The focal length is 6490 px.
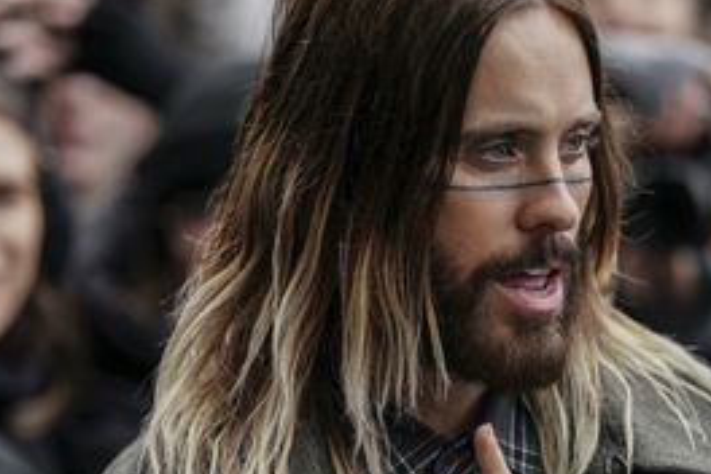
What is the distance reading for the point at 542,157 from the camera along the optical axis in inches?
279

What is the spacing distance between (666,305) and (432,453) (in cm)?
414

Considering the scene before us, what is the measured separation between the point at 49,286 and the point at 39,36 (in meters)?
1.61

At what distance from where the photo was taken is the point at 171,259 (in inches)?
456

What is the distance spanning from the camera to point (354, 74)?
7.14 m

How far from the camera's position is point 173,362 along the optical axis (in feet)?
24.2

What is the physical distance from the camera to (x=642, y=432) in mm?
7247

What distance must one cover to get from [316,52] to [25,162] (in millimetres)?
3868

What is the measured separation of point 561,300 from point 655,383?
11.9 inches

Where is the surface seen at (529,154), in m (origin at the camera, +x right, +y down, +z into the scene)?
(0.19, -0.09, 7.10)

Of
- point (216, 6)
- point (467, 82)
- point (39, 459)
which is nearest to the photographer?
point (467, 82)

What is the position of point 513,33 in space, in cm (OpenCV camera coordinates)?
(17, -22, 705)

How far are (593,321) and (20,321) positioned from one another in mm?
3707

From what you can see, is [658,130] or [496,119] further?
[658,130]

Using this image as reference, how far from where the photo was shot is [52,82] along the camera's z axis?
1331cm

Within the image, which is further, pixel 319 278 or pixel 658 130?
pixel 658 130

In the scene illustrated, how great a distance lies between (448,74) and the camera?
277 inches

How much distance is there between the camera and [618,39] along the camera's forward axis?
1240 centimetres

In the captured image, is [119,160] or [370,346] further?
[119,160]

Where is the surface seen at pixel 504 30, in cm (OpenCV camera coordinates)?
(16, -22, 704)

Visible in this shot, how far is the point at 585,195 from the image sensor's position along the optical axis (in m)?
7.25

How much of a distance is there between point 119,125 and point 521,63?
7.26 meters

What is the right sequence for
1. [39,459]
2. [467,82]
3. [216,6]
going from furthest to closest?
1. [216,6]
2. [39,459]
3. [467,82]
